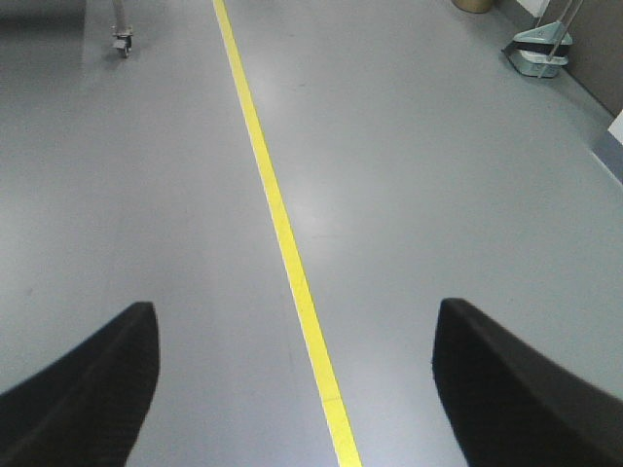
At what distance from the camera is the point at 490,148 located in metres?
1.988

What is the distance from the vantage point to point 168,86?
2.006 metres

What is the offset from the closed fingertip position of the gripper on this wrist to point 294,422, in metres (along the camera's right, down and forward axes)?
(-0.014, 0.485, 1.058)

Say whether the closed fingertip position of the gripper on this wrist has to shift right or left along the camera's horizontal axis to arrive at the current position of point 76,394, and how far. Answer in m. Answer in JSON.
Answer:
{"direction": "left", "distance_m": 0.036}

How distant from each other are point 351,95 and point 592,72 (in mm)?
1184

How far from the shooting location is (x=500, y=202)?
5.847 ft

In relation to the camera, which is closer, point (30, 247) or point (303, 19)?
point (30, 247)

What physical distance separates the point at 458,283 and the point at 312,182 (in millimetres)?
600

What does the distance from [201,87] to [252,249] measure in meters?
0.872

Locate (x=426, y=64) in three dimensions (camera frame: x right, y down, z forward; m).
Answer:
(0.623, -0.726, 2.369)

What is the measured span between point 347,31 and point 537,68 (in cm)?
95.5

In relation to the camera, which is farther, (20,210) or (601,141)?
(601,141)

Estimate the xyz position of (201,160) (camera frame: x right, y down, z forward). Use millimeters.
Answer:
(-358, -189, 1737)

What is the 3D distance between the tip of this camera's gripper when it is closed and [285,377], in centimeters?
119.6

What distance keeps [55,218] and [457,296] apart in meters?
1.260

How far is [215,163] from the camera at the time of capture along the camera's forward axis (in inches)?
68.30

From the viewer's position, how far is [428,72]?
2.329 m

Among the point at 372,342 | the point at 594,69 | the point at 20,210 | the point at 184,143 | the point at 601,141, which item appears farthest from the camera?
the point at 594,69

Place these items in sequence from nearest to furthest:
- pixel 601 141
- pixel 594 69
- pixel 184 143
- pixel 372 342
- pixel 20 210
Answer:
pixel 372 342
pixel 20 210
pixel 184 143
pixel 601 141
pixel 594 69

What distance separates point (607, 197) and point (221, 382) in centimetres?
161.4

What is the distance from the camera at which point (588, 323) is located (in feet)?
4.841

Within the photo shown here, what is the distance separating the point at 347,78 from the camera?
220.9 cm

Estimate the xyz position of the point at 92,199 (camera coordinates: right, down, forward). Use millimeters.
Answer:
(-668, -40, 1560)

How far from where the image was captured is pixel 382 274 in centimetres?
149.7

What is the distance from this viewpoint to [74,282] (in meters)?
1.359

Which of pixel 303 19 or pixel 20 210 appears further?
pixel 303 19

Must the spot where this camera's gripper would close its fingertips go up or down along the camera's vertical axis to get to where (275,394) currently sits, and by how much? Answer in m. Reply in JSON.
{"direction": "down", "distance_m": 0.431}
